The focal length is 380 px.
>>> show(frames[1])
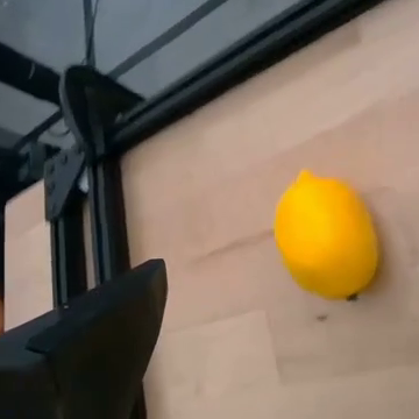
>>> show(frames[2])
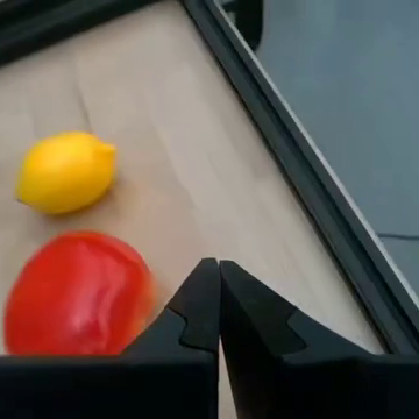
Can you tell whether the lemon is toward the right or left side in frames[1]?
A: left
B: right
B: right

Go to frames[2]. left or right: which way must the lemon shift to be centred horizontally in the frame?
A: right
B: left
A: right

